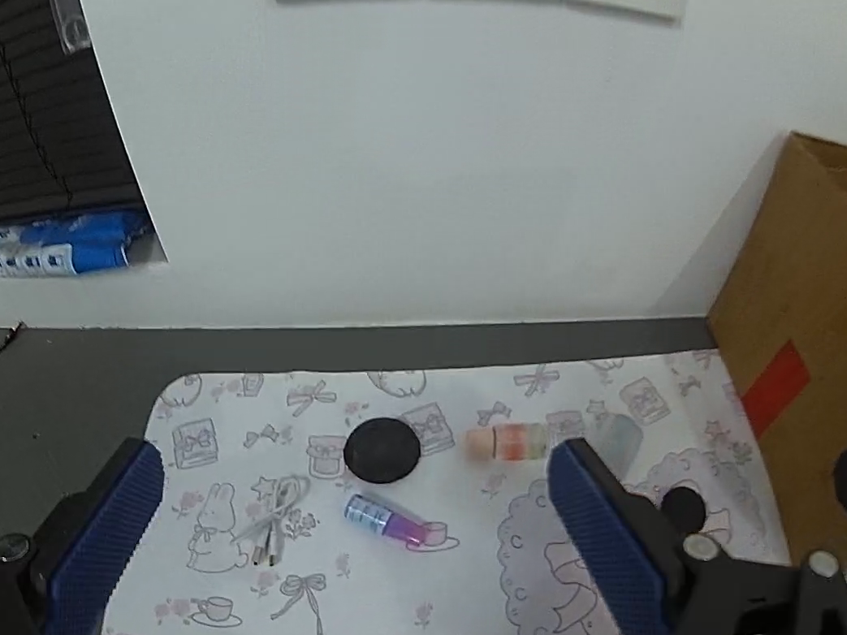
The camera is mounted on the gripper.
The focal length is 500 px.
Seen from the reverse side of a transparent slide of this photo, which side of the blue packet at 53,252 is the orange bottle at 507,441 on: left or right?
Left.
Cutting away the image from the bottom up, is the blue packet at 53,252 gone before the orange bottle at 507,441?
No.
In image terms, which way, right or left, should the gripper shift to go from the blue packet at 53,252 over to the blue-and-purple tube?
Right.
